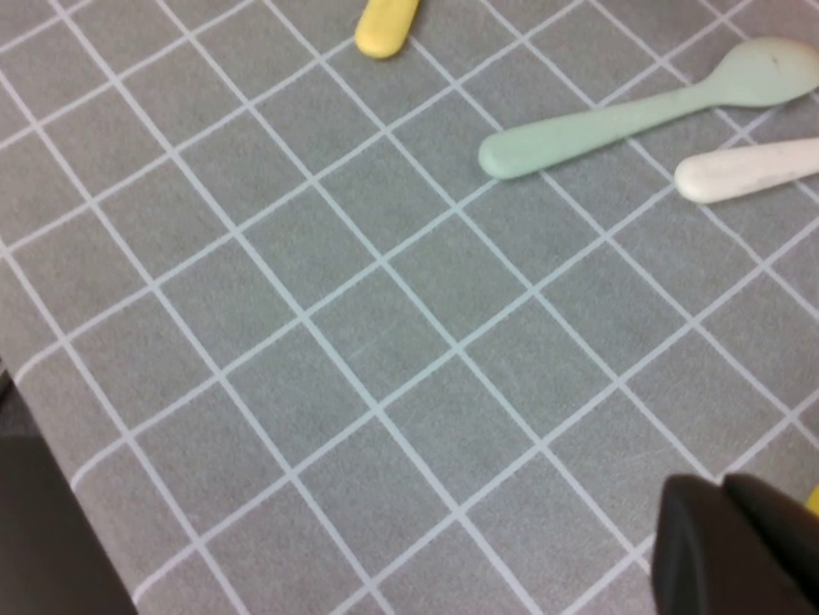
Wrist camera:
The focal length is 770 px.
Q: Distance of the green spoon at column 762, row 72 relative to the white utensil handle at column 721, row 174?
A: 5.4 centimetres
